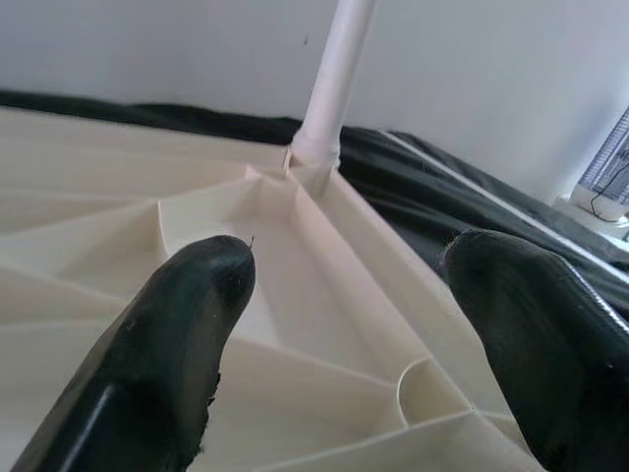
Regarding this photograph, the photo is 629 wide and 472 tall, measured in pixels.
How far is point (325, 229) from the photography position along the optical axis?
0.31m

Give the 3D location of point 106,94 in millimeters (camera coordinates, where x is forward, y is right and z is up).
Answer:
(472, -253, 172)

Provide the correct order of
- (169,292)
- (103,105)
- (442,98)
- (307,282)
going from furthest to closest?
(442,98), (103,105), (307,282), (169,292)

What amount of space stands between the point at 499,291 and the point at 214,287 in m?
0.06

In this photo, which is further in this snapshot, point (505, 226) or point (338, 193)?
point (505, 226)

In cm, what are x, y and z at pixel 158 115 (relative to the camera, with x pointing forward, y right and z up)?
(50.1, -20.1, 15.5)

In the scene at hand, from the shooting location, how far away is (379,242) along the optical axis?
1.043 feet

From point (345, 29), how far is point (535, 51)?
72.2 centimetres

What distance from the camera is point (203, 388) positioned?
7.3 cm

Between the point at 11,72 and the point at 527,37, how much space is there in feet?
2.97

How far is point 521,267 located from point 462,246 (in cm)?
2.0

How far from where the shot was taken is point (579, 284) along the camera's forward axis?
0.07 m

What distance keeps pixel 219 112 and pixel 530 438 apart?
1.883 feet

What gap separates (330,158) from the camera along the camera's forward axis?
385 mm

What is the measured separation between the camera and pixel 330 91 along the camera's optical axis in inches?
14.28

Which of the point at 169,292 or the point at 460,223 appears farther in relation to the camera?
the point at 460,223

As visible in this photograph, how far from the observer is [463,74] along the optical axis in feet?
2.62

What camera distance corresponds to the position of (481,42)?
0.78 metres

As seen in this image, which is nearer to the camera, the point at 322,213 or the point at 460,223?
the point at 322,213

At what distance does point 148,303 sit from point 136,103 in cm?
50.9

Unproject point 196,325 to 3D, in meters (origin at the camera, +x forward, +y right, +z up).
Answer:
(0.068, -0.021, -0.015)

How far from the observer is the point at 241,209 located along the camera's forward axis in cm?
33.4

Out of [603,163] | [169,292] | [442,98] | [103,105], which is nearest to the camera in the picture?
[169,292]
